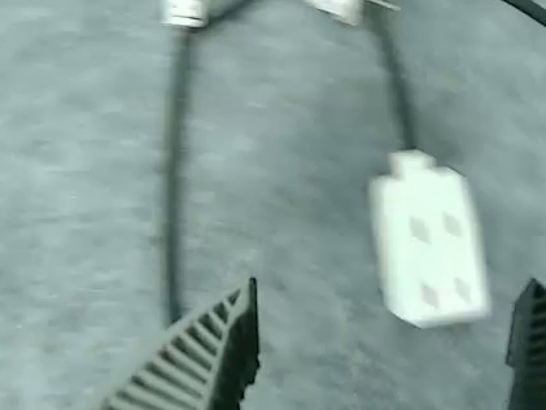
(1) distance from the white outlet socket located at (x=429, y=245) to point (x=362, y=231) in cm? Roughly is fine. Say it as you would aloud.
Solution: three centimetres
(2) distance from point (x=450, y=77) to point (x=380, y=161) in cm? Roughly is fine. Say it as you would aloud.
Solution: four centimetres
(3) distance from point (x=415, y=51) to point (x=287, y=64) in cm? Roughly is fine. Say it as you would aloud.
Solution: five centimetres
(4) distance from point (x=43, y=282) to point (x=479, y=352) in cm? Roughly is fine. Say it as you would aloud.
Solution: sixteen centimetres
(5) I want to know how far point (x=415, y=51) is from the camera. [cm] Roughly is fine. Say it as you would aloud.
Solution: twenty-two centimetres
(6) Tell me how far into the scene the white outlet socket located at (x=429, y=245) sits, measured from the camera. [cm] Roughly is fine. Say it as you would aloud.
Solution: twenty centimetres
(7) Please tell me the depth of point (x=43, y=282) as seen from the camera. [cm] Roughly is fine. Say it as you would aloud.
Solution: twenty-two centimetres
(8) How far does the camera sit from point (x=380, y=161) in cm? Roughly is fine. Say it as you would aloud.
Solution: twenty-two centimetres
